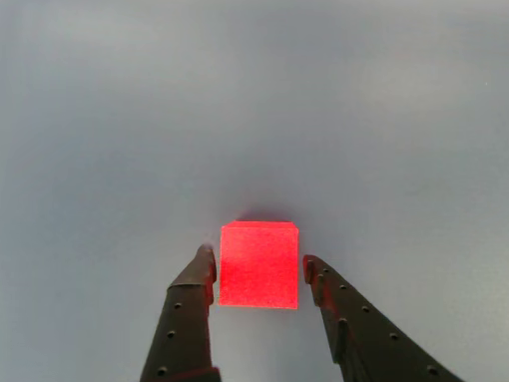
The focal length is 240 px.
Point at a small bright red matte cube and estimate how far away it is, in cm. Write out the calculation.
Location: (259, 250)
Edges: (220, 263), (296, 265)
Apparent span = sqrt((296 - 220)**2 + (265 - 263)**2) = 76 px
Physical span ~ 3.7 cm
Depth = focal length * physical span / apparent span = 240 * 3.7 / 76 = 11.7 cm
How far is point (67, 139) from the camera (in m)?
0.152
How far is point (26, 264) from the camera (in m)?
0.149
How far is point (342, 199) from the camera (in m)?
0.151
